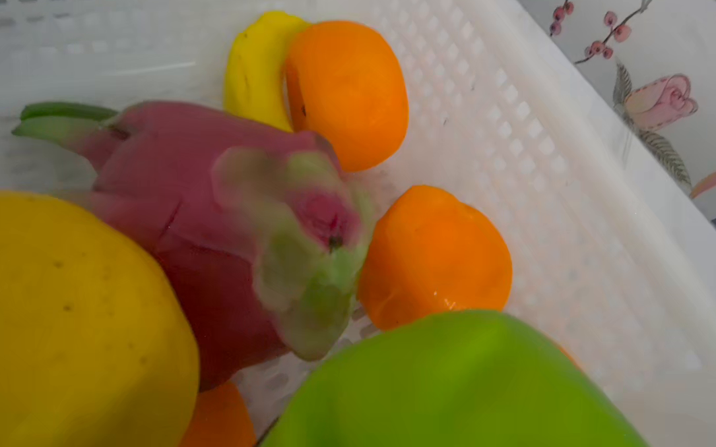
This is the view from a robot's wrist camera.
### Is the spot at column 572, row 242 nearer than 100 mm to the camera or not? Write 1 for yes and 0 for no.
0

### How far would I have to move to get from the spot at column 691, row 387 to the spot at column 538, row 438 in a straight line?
Estimated: 156 mm.

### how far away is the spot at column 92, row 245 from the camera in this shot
It's 107 mm away.

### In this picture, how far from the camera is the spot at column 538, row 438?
It's about 59 mm away.

